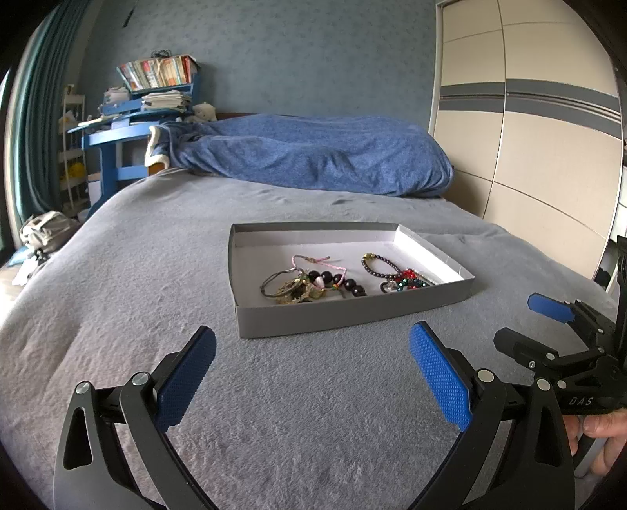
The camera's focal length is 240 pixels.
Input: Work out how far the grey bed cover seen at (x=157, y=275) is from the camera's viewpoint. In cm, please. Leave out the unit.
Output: 25
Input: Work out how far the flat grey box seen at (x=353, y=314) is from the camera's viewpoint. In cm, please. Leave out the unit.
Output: 22
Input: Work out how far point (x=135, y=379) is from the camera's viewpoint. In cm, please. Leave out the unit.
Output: 6
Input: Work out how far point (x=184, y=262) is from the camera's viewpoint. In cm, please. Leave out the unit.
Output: 29
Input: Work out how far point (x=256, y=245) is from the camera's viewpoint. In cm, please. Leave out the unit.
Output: 36
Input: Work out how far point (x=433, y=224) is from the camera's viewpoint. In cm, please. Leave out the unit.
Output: 63
